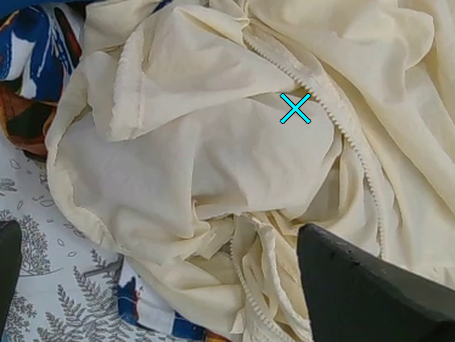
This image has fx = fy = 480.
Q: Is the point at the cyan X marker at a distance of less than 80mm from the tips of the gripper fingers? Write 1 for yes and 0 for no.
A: 0
